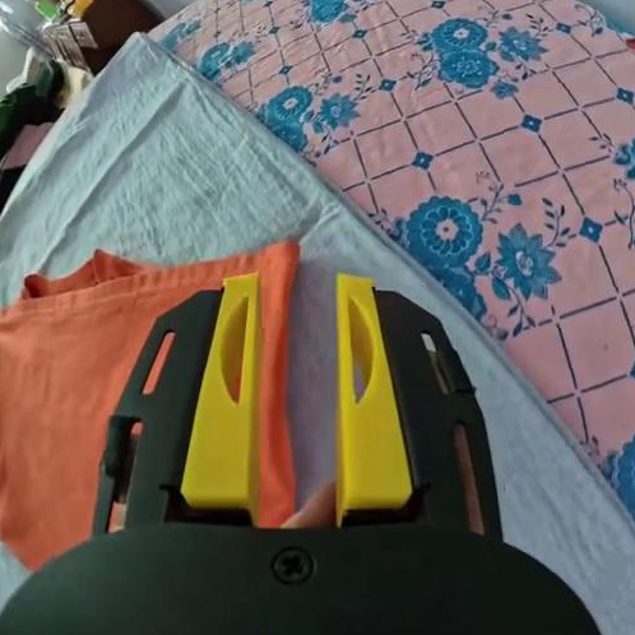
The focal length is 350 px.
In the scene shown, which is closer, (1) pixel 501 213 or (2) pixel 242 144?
(1) pixel 501 213

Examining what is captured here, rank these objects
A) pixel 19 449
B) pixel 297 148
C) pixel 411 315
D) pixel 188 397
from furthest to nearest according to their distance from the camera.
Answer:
pixel 19 449, pixel 297 148, pixel 411 315, pixel 188 397

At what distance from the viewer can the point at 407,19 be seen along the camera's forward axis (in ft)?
0.734

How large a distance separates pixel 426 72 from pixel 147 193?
0.260m

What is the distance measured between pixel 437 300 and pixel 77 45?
133.6 centimetres

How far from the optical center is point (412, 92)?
8.25 inches

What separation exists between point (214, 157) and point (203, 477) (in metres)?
0.270

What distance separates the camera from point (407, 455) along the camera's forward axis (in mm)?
69

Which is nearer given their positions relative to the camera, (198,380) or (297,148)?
(198,380)

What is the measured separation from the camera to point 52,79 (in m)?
1.064

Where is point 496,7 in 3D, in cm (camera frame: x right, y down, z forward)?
(14.6, -23.9, 19.4)

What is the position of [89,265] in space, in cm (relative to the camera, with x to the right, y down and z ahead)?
(-21.8, -4.7, 29.7)

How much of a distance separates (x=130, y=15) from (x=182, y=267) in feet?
3.113

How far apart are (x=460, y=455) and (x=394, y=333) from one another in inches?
1.42

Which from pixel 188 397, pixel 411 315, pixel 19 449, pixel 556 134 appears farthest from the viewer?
pixel 19 449

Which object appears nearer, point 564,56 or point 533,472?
point 533,472

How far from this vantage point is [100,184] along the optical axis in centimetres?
34.1

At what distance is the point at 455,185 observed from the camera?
0.186 meters

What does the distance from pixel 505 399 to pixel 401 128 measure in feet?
0.565

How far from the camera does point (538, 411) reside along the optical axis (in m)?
0.145

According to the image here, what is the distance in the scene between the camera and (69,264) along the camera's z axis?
335mm

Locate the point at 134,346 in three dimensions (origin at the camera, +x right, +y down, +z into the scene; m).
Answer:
(-0.139, 0.023, 0.249)

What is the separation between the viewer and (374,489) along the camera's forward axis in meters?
0.063
